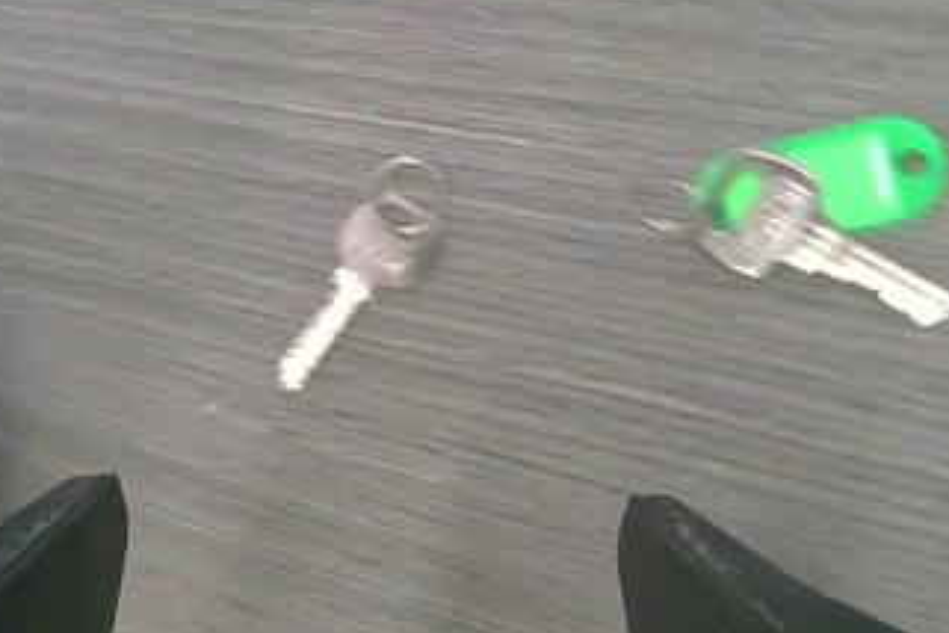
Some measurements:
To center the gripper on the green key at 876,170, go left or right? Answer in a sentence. To center on the green key at 876,170, the arm must translate right.
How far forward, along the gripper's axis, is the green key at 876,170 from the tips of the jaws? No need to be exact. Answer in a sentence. The fingertips would draw even with the green key at 876,170 after a forward move of 4 in.
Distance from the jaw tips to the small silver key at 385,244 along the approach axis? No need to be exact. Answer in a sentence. For the fingertips to be even with the small silver key at 385,244, the arm must advance 5 in.
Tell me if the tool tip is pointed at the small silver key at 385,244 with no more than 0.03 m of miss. No
